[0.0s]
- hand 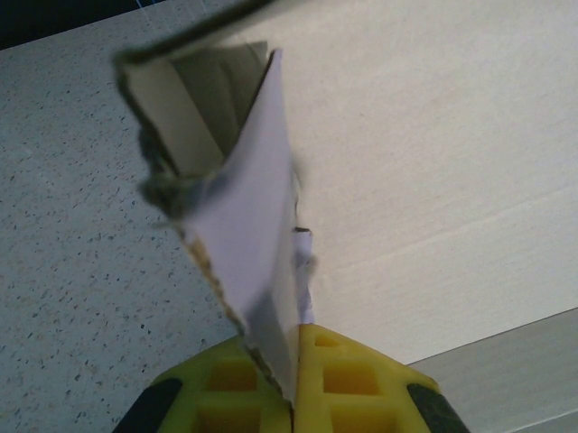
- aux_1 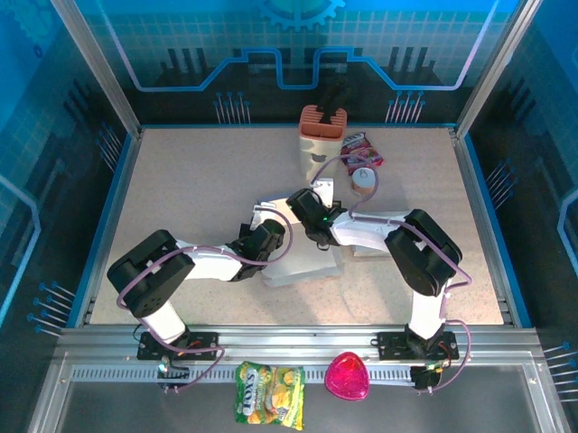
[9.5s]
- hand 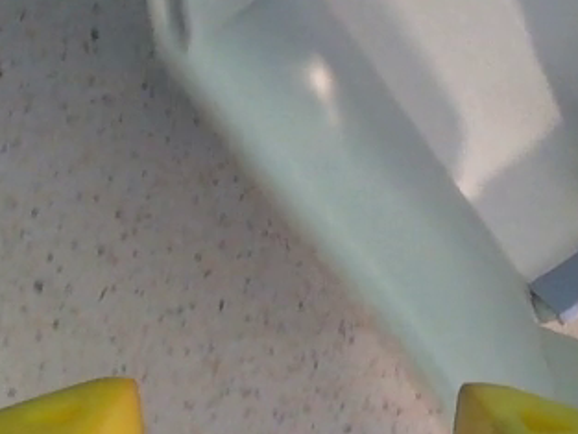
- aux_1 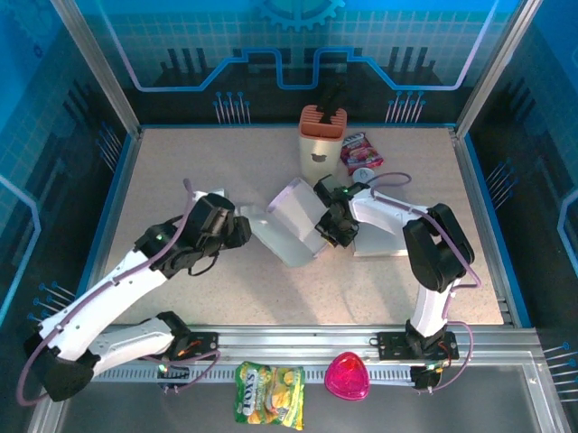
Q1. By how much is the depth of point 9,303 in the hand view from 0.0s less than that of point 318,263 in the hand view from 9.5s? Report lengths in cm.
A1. 11.8

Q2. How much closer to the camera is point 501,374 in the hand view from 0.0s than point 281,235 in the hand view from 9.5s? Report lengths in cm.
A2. 19.0

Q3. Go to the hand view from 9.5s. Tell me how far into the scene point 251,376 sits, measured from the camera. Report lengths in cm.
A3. 30.6

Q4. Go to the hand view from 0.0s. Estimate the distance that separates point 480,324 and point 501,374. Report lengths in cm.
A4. 1.8

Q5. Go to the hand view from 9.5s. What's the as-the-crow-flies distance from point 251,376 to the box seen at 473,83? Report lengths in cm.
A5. 16.0

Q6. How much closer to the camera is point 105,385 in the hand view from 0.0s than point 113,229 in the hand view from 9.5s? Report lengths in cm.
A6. 13.2

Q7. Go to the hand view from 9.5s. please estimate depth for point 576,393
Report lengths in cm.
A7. 28.1

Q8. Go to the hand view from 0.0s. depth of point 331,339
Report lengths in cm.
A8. 8.0

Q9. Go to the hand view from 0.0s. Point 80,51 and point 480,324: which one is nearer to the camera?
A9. point 480,324

